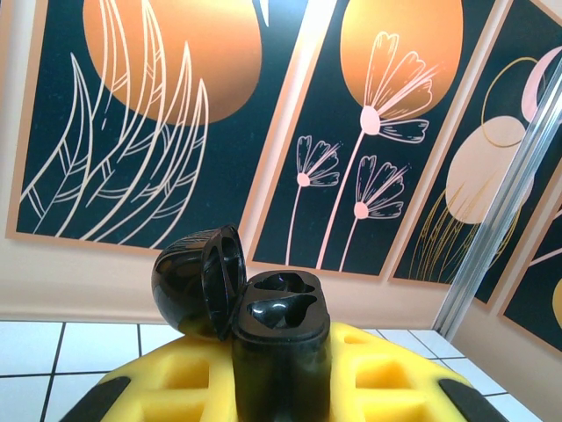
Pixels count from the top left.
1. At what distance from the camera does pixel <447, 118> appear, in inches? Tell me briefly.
The z-distance from the camera to pixel <447, 118> is 26.9 inches.
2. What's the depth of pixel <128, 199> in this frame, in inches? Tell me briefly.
The distance from the camera to pixel <128, 199> is 19.9 inches.
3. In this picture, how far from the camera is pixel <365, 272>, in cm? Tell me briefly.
The distance from the camera to pixel <365, 272> is 74.4 centimetres.
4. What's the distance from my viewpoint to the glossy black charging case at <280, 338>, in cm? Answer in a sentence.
From where the picture was taken, the glossy black charging case at <280, 338> is about 6.4 centimetres away.
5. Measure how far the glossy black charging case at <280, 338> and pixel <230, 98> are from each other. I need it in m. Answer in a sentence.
The glossy black charging case at <280, 338> and pixel <230, 98> sit about 0.492 metres from each other.
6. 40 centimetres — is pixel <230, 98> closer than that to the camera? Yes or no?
no
